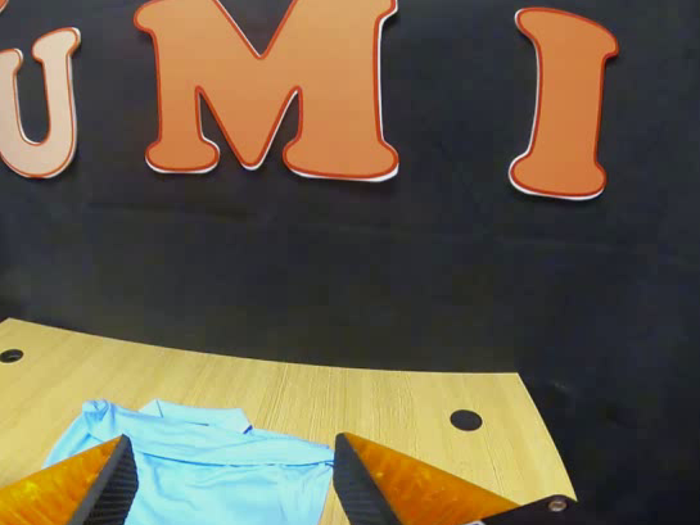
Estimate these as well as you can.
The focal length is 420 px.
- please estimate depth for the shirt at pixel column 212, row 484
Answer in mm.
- 391 mm
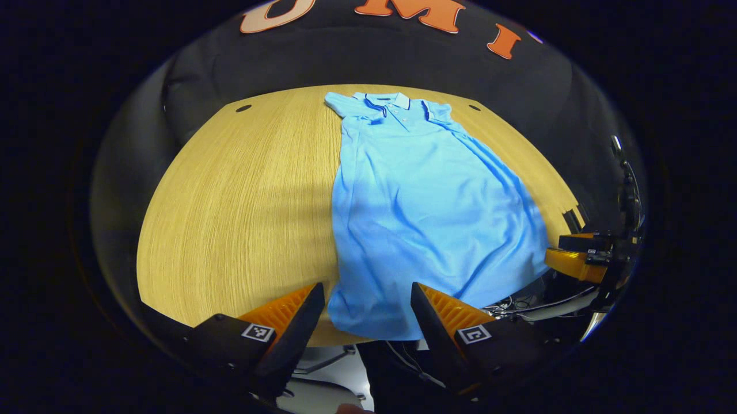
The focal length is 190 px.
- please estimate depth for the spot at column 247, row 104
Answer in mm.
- 408 mm
